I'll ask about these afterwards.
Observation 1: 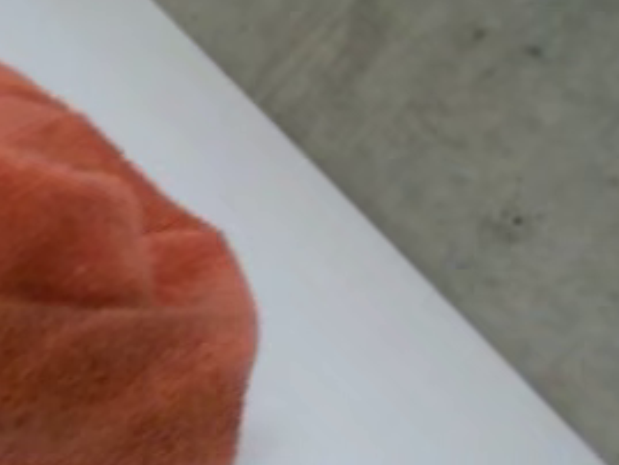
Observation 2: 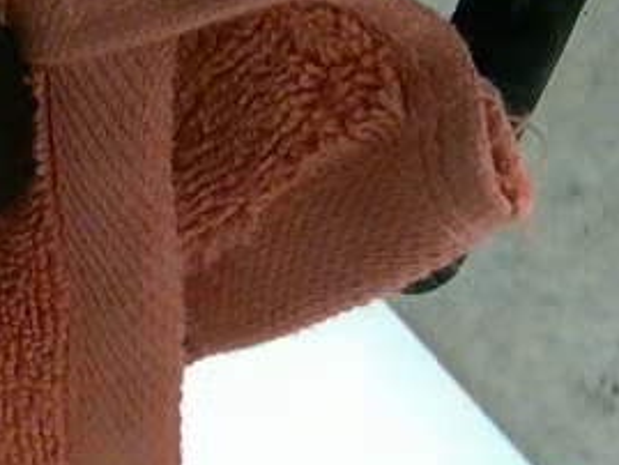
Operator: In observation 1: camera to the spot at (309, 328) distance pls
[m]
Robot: 0.521 m
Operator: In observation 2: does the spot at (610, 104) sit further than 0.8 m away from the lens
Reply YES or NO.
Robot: NO
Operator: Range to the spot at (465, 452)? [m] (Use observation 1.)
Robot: 0.534 m
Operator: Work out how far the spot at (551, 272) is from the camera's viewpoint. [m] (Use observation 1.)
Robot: 0.680 m
